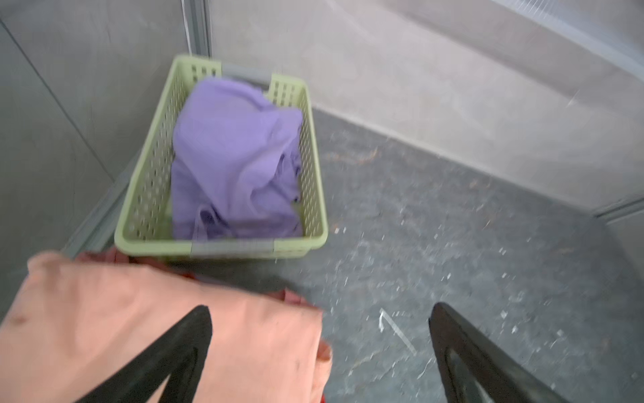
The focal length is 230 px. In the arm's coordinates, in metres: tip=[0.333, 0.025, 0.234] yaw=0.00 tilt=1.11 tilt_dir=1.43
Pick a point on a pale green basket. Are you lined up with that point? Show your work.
Pale green basket: pixel (144, 228)
Where the gripper would land, going straight down: (276, 348)
Gap right in the picture ≈ -0.154 m
Gap up in the picture ≈ 0.105 m
Picture right, in the arm's axes = (cos(yaw), sin(yaw)) = (cos(0.00), sin(0.00)) = (1.000, 0.000)
Picture up, in the arm's axes = (-sin(yaw), cos(yaw)) = (0.000, 1.000)
Move = gap right × picture right + gap up × picture up = -0.154 × (1.000, 0.000) + 0.105 × (0.000, 1.000) = (-0.154, 0.105) m
Goal = tip + move = (0.333, 0.025) + (-0.154, 0.105) = (0.179, 0.130) m
Distance to move = √((-0.154)² + 0.105²) = 0.186 m
Lined up (within 0.02 m)? 0.186 ≥ 0.02, so no
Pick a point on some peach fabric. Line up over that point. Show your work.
Peach fabric: pixel (88, 314)
Where the gripper would land, going straight down: (276, 348)
Gap right in the picture ≈ -0.147 m
Gap up in the picture ≈ 0.019 m
Picture right, in the arm's axes = (cos(yaw), sin(yaw)) = (cos(0.00), sin(0.00)) = (1.000, 0.000)
Picture up, in the arm's axes = (-sin(yaw), cos(yaw)) = (0.000, 1.000)
Move = gap right × picture right + gap up × picture up = -0.147 × (1.000, 0.000) + 0.019 × (0.000, 1.000) = (-0.147, 0.019) m
Goal = tip + move = (0.333, 0.025) + (-0.147, 0.019) = (0.186, 0.044) m
Distance to move = √((-0.147)² + 0.019²) = 0.148 m
Lined up already (within 0.02 m)? 0.148 ≥ 0.02, so no
